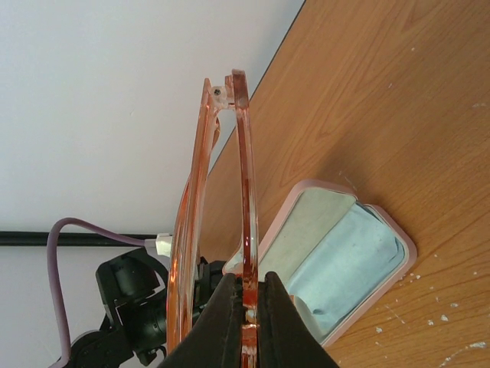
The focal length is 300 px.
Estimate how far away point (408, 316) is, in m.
0.251
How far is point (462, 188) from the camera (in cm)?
22.5
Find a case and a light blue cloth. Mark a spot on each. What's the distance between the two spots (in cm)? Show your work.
Case: pixel (406, 247), depth ~ 24.9 cm
Light blue cloth: pixel (348, 264), depth ~ 30.1 cm
Offset in the image plane ~ 4.2 cm
Depth offset = 30.1 - 24.9 = 5.2 cm
Straight-line distance = sqrt(offset in the image plane**2 + depth offset**2) = sqrt(4.2**2 + 5.2**2) = 6.7 cm
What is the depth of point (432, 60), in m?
0.256
